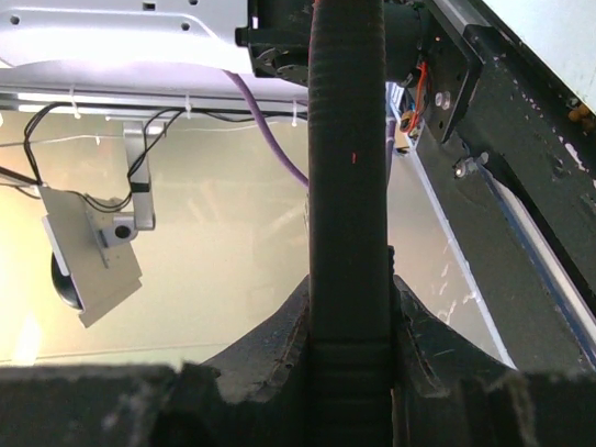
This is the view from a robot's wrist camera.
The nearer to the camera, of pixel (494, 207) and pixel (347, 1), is pixel (347, 1).
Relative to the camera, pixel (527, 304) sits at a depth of 26 centimetres.
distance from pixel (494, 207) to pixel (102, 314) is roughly 59 centimetres
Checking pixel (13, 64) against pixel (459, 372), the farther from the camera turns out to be pixel (13, 64).
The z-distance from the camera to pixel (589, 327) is 21 centimetres.
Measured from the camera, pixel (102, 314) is 70 centimetres away.
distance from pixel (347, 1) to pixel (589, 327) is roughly 19 centimetres
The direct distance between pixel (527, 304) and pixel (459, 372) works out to 21 centimetres.
